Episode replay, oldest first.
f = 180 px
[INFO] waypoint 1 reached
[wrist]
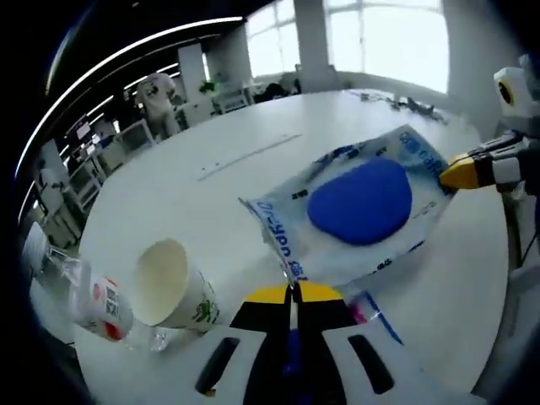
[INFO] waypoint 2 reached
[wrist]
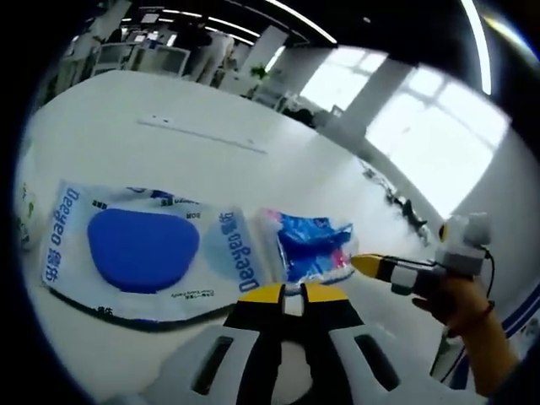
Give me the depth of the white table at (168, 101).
about 13.0 inches
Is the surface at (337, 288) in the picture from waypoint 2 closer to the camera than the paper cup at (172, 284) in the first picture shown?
no
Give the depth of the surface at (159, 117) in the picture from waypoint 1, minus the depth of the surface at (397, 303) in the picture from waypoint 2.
55.9 inches
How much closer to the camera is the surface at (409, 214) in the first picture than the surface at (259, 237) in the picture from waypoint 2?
2.5 inches
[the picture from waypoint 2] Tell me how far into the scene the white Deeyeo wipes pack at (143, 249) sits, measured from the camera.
about 4.1 inches
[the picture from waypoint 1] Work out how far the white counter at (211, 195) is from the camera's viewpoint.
about 11.7 inches
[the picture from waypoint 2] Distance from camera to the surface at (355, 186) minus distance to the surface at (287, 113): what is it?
about -68.1 inches
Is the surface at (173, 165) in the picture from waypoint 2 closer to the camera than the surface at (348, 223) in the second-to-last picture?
no
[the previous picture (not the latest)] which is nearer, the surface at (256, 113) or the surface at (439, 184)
the surface at (439, 184)
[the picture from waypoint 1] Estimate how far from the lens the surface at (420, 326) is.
about 4.4 inches
